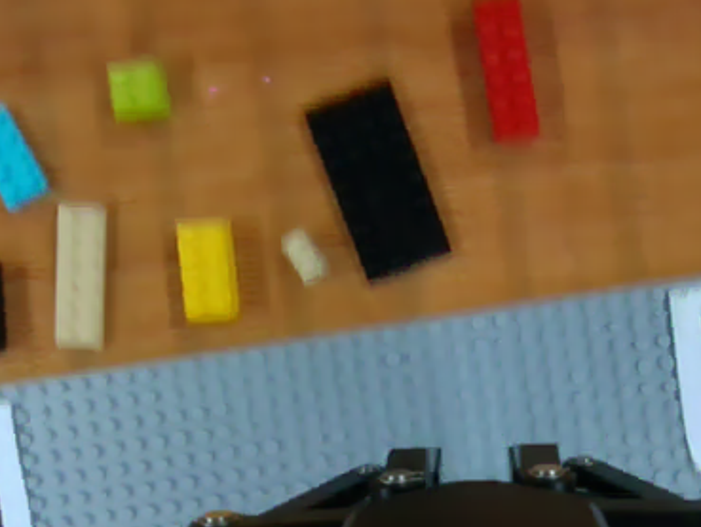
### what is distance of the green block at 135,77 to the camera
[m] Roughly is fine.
about 0.33 m

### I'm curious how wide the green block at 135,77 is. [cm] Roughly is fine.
about 2 cm

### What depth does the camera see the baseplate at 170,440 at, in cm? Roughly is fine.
about 34 cm

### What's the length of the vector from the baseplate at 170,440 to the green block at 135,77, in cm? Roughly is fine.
about 14 cm

